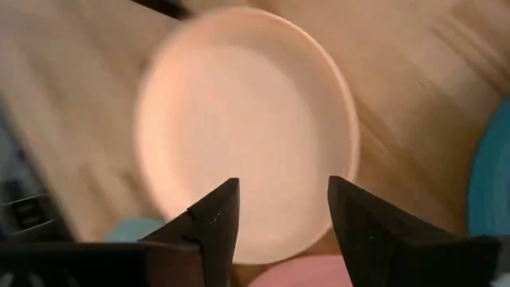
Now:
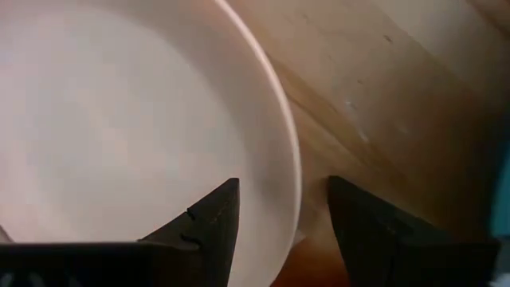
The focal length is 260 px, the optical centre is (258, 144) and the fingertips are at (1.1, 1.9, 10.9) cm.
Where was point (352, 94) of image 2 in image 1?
[397, 114]
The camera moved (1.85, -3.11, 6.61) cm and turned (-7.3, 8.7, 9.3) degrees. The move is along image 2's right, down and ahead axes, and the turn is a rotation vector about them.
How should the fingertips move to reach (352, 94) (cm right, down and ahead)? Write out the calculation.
In image 1: (397, 114)
Lens distortion: small
Corrected for the turn = (397, 114) rotated by (7.3, -8.7, -9.3) degrees = (344, 65)
Parallax in y = 65 - 94 = -29 px
Pixels from centre = 65 - 144 = -79 px
Depth = (focal length * move down - pixels from centre * move ahead) / parallax = (260 * (-3.11) - (-79) * 6.61) / (-29) = (-808.6 - (-522.19)) / (-29) = -286.41 / (-29) = 9.9 cm
Right of the camera = (x - centre x) * depth / focal length = (352 - 258) * 9.9 / 260 = 3.6 cm
Down from the camera = (y - centre y) * depth / focal length = (94 - 144) * 9.9 / 260 = -1.9 cm
From the fingertips = (right, down, depth) - fingertips = (3.6, -1.9, 9.9) - (1.1, 1.9, 10.9) = (2.5, -3.8, -1.0) cm
If I closed now, would that point be between the fingertips? no
